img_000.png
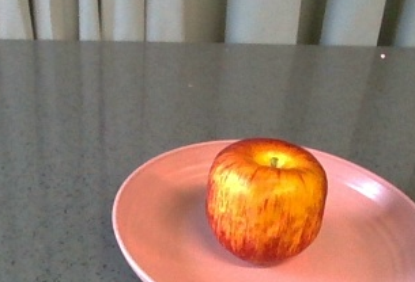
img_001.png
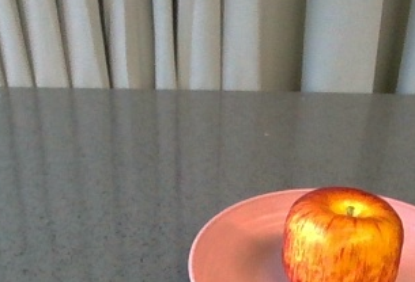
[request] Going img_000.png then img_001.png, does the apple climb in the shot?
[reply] no
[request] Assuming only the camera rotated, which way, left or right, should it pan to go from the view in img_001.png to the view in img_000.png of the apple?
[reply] right
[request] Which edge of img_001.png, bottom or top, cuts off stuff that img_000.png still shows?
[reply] bottom
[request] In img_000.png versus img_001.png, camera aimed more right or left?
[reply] right
